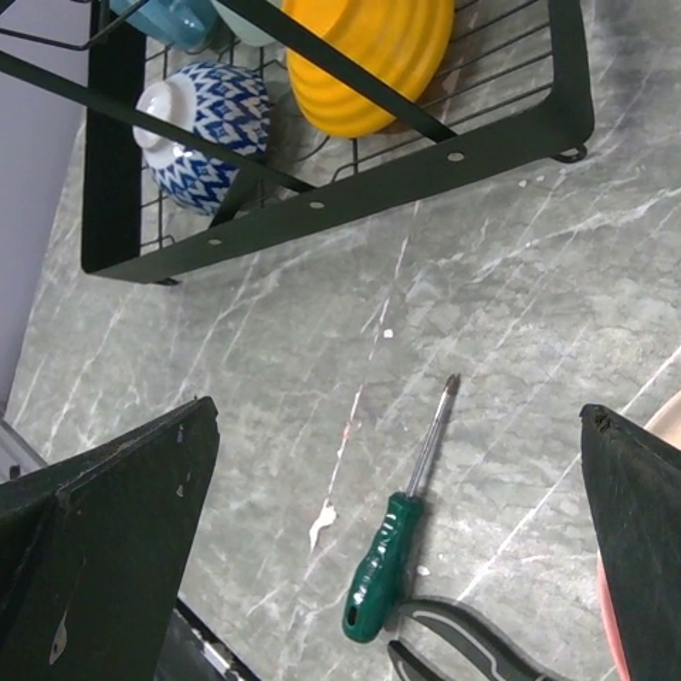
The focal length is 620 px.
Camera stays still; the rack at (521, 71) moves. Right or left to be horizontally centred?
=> left
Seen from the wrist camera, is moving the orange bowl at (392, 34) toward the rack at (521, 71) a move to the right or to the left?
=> right
